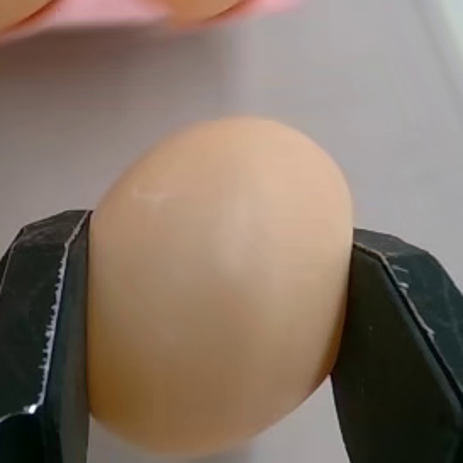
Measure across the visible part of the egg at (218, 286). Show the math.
Actual span ≈ 3.1 cm
Edge pixels: (91, 282), (345, 290)
Span in the image = √((345 − 91)² + (290 − 282)²) = 254 px
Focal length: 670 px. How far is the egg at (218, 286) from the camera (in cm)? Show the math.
Distance from the camera = focal length × actual span / span in the image = 670 × 3.1 / 254 = 8.2 cm
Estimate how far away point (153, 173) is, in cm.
8.7
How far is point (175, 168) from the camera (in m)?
0.09
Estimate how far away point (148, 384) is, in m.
0.08
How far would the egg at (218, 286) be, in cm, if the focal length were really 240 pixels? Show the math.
Distance from the camera = focal length × actual span / span in the image = 240 × 3.1 / 254 = 2.9 cm
